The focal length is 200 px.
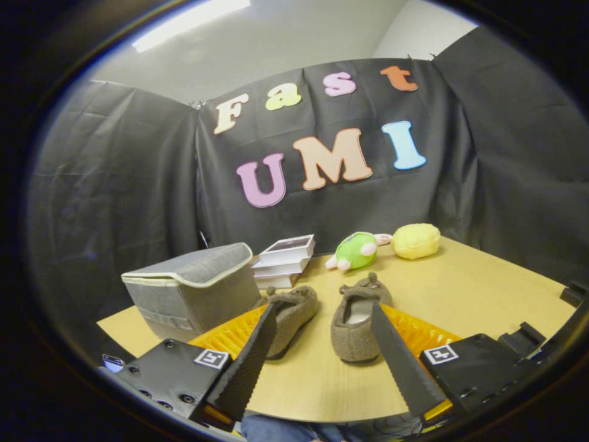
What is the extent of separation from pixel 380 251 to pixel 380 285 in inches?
18.02

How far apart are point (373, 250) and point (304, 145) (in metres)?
0.805

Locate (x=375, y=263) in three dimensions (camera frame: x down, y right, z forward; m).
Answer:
(0.163, 0.265, 0.616)

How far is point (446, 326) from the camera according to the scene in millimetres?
202

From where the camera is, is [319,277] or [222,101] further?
[222,101]

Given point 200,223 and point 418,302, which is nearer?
point 418,302

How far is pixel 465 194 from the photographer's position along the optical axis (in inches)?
29.38

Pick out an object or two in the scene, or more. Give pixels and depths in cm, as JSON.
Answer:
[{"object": "wooden table", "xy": [481, 288], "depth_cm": 25.1}, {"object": "yellow plush", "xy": [416, 240], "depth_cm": 54.6}, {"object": "green plush toy", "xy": [356, 250], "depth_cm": 58.9}]

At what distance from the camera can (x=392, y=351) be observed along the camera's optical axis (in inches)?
3.09

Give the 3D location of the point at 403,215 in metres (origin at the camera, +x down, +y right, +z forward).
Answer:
(-0.038, 0.545, 0.908)

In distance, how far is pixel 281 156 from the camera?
44.07 inches

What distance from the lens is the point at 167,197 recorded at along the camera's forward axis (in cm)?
104.2

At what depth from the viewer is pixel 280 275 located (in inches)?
23.43

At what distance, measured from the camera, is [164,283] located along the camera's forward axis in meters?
0.263

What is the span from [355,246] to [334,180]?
56.0cm

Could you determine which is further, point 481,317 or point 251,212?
point 251,212

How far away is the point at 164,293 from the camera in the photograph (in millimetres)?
266

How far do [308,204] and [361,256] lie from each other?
585 millimetres
